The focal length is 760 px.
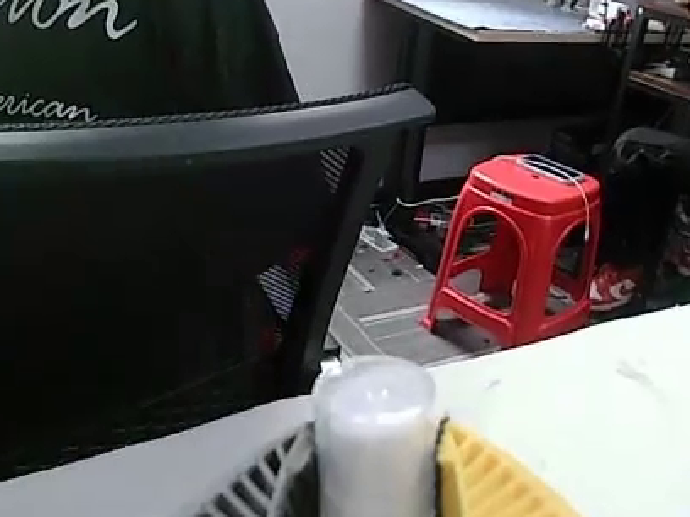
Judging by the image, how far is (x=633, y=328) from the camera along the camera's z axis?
22.46 inches

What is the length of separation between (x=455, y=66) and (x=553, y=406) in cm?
169.7

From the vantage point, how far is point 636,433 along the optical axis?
462 millimetres

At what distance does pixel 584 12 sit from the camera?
7.064 feet

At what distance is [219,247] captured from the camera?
1.601 ft

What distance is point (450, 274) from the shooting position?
5.697ft

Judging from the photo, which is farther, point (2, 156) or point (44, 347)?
point (44, 347)

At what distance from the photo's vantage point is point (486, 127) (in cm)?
219.2

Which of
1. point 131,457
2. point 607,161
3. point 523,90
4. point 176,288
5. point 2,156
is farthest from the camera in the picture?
point 523,90

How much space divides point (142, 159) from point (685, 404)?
37.2 cm

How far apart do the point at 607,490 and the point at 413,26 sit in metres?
1.81

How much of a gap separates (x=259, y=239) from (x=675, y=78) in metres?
1.56

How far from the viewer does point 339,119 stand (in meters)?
0.42

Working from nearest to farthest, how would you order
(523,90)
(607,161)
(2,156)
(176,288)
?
(2,156)
(176,288)
(607,161)
(523,90)

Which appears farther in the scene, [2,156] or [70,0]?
[70,0]

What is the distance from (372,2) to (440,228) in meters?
0.73

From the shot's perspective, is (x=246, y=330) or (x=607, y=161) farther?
(x=607, y=161)

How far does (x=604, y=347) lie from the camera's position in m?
0.54

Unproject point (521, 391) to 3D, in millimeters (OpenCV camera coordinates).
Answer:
(116, 88, 493)

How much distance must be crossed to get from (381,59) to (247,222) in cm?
200.1

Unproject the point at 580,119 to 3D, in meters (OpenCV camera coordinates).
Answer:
(0.709, -0.420, 2.270)

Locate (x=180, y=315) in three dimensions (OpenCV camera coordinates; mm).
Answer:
(-109, 38, 514)

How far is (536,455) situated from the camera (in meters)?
0.44
